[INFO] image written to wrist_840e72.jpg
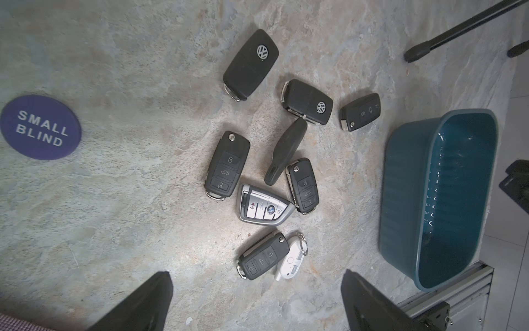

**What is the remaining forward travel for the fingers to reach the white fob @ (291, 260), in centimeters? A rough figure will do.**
About 11 centimetres

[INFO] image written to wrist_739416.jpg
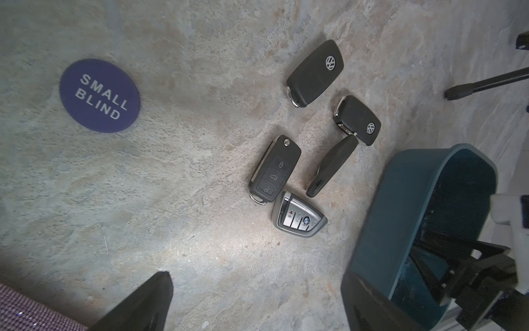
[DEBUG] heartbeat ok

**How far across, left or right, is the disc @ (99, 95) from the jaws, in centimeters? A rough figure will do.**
Left by 11 centimetres

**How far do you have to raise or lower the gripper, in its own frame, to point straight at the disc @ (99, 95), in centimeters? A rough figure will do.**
Up by 7 centimetres

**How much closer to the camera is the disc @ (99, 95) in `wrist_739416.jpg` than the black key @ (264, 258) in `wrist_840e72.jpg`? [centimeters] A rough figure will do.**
9 centimetres

